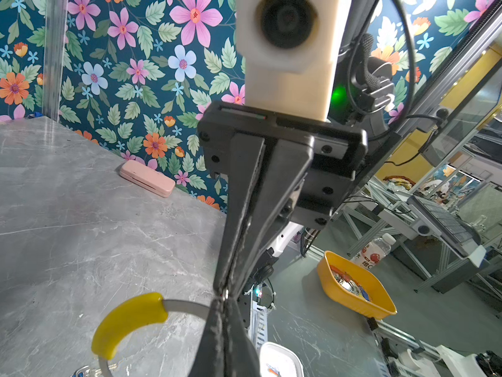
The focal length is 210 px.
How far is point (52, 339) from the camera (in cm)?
31.2
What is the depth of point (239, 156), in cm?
11.9
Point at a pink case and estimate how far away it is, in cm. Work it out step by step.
Position in the image: (146, 177)
Endpoints: (121, 165), (172, 190)
Apparent size = sqrt((172 - 121)^2 + (190 - 165)^2) = 57 px
Physical size ≈ 16.9 cm
Depth = focal length * physical size / apparent size = 210 * 16.9 / 57 = 62.3 cm
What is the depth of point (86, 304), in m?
0.365
